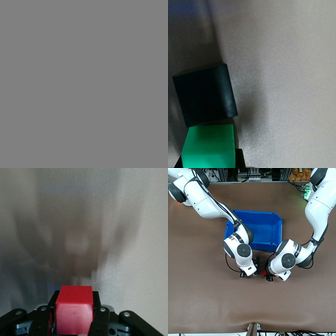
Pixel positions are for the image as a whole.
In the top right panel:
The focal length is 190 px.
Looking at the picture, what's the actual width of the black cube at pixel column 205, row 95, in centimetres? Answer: 3.7cm.
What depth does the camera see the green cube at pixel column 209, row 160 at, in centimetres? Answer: 12.5cm.
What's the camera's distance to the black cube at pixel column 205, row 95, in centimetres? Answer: 12.7cm.
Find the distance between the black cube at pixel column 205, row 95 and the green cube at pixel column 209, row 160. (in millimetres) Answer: 44mm.
